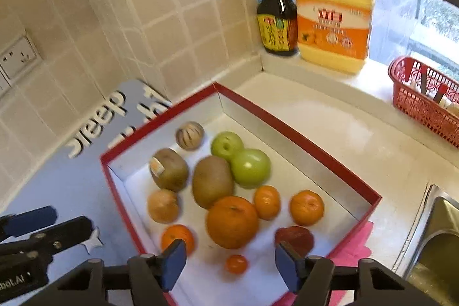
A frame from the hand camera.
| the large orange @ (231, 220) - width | 57 mm |
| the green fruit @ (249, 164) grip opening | 48 mm |
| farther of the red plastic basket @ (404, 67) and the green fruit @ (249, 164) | the red plastic basket |
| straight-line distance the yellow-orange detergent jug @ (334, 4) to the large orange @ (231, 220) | 387 mm |
